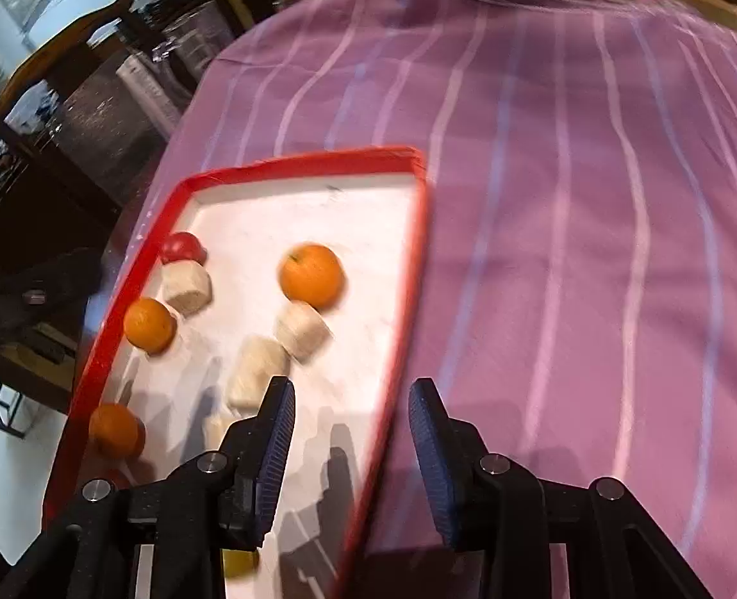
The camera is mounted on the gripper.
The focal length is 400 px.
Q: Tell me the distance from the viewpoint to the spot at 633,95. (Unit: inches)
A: 8.7 inches
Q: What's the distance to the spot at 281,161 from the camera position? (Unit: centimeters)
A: 25.1 centimeters
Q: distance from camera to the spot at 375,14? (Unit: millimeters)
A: 326 millimeters
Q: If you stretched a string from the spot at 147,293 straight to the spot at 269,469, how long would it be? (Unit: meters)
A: 0.233 meters
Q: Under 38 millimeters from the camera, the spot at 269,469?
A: No
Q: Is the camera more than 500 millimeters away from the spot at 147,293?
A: No
